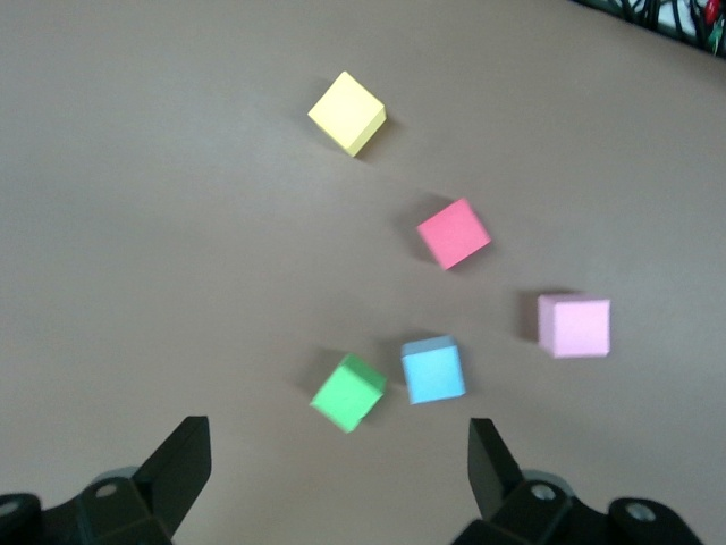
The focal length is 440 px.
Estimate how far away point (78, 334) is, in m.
0.613
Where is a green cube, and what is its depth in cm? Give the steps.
Location: (352, 391)
Edges: (329, 377), (370, 408)
Apparent size = √((370 − 329)² + (408 − 377)²) = 51 px
True size ≈ 6.2 cm
Depth = focal length × true size ÷ apparent size = 440 × 6.2 ÷ 51 = 53.5 cm
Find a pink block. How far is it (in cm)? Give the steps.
Location: (455, 233)
Edges: (430, 248), (477, 218)
Apparent size = √((477 − 430)² + (248 − 218)²) = 56 px
True size ≈ 6.2 cm
Depth = focal length × true size ÷ apparent size = 440 × 6.2 ÷ 56 = 48.7 cm
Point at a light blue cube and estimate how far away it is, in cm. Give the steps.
Location: (432, 363)
Edges: (406, 374), (459, 364)
Apparent size = √((459 − 406)² + (374 − 364)²) = 54 px
True size ≈ 6.3 cm
Depth = focal length × true size ÷ apparent size = 440 × 6.3 ÷ 54 = 51.3 cm
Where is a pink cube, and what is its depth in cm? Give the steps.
Location: (573, 318)
Edges: (539, 325), (608, 325)
Apparent size = 608 − 539 = 69 px
True size ≈ 7.7 cm
Depth = focal length × true size ÷ apparent size = 440 × 7.7 ÷ 69 = 49.1 cm
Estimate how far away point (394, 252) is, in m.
0.565
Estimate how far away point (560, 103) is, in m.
0.529
